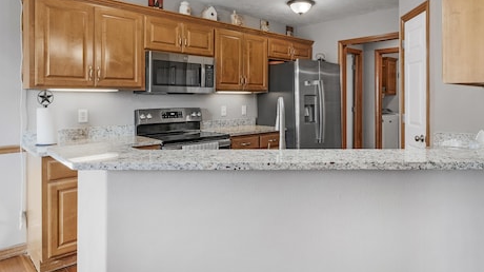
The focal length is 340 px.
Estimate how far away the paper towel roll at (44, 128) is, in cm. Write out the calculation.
Edges: (44, 107), (45, 145)
Physical size ≈ 30.1 cm
Size in pixels = sqrt((45 - 44)^2 + (145 - 107)^2) = 38 px
Depth = focal length * physical size / size in pixels = 340 * 30.1 / 38 = 269.3 cm
